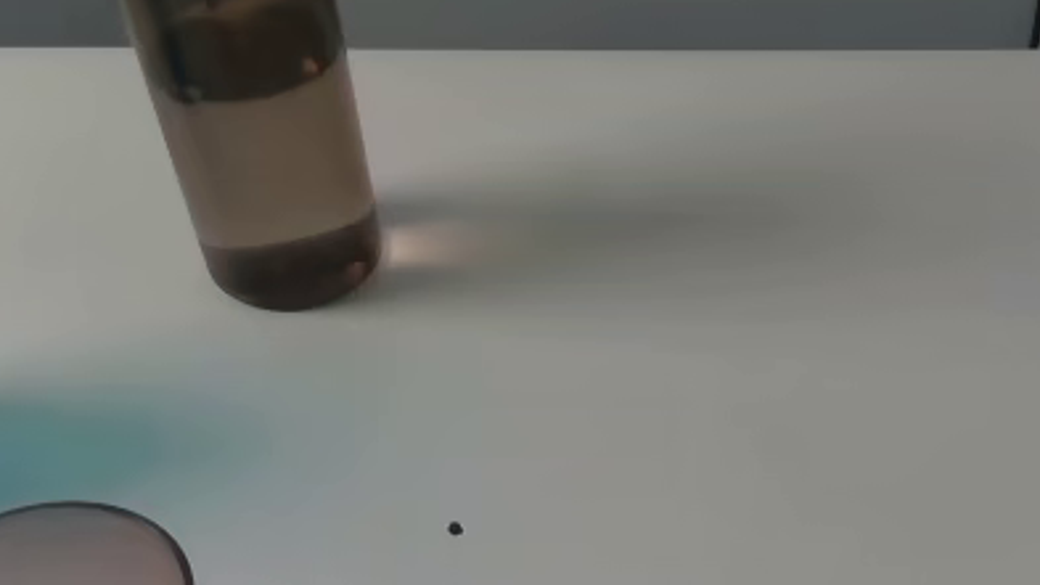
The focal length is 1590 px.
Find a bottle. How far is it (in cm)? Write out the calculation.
Pixel: (260, 104)
Edges: (152, 95), (345, 58)
Apparent size = √((345 - 152)² + (95 - 58)²) = 197 px
Actual size ≈ 6.1 cm
Distance from the camera = focal length × actual size / apparent size = 1590 × 6.1 / 197 = 49.2 cm
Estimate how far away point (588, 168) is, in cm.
61.3
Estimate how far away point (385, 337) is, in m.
0.544
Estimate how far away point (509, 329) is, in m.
0.544
